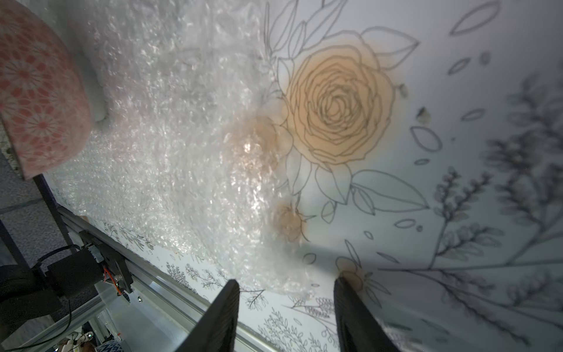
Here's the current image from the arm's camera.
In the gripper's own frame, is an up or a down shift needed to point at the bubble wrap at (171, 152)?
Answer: up
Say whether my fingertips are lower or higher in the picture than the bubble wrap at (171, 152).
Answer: lower
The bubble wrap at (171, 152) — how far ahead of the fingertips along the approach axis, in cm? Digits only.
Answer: 6.4
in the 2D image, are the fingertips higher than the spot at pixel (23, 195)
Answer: no
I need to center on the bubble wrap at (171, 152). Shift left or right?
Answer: left
